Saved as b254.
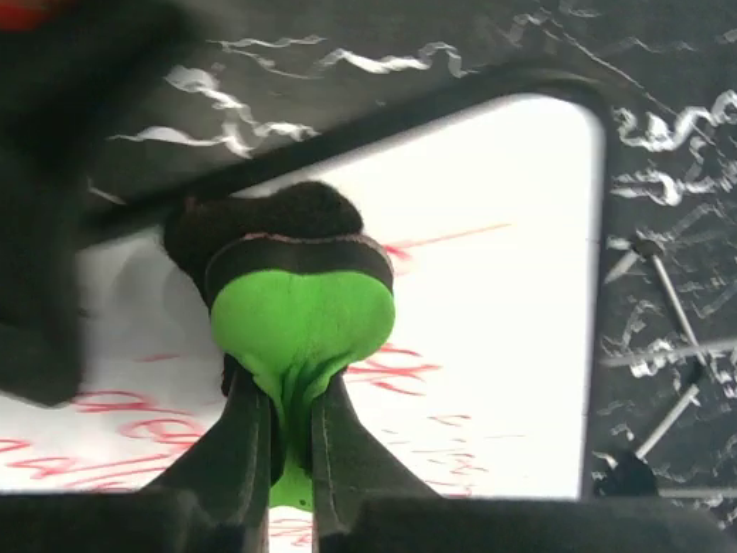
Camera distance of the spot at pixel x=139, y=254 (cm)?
12.0

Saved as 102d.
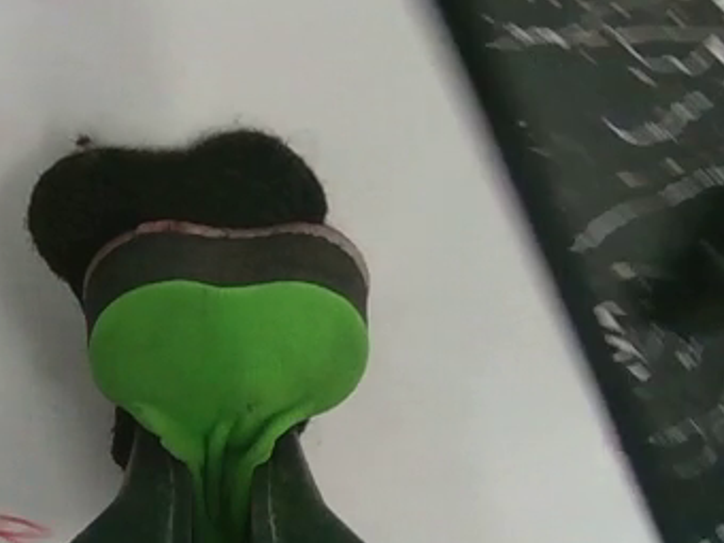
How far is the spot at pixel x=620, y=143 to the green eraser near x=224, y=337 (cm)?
27.3

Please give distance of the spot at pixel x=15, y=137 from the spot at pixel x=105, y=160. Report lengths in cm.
1.2

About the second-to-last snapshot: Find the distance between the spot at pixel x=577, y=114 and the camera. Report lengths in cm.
11.2

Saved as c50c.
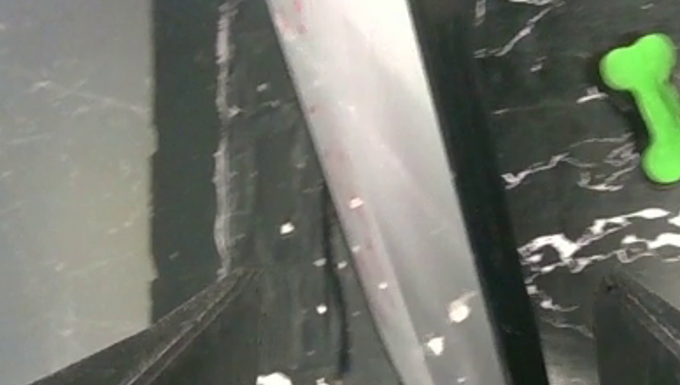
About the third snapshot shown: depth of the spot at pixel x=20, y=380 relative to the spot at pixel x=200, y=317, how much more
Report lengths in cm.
41.2

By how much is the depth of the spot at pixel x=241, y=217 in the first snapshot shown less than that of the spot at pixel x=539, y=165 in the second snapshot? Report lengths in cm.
23.2

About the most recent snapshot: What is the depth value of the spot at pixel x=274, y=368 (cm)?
45.3

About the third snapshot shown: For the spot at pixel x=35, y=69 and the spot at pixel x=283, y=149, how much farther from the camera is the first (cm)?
8.9

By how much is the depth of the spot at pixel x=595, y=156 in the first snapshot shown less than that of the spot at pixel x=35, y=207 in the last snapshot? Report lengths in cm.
42.2

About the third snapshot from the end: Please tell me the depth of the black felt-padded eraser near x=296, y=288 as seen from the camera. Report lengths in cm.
11.1

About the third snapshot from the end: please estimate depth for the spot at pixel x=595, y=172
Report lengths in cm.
12.1

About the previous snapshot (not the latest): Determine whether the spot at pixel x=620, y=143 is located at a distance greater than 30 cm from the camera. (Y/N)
Y

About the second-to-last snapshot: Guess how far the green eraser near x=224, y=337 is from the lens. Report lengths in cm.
11.0

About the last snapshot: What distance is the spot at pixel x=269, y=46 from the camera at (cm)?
48.1

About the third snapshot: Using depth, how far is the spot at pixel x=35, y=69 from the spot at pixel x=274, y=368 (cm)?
27.6

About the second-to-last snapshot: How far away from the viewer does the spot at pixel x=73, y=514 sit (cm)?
16.7

